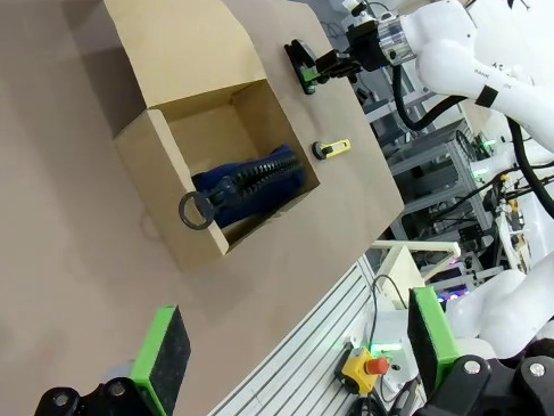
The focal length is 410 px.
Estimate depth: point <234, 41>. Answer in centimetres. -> 56.9 cm
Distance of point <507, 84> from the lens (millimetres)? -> 585 mm
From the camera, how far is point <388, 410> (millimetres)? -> 931 mm
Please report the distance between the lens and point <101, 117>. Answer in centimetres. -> 47.0 cm
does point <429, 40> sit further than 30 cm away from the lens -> yep
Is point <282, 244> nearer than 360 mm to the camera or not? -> nope
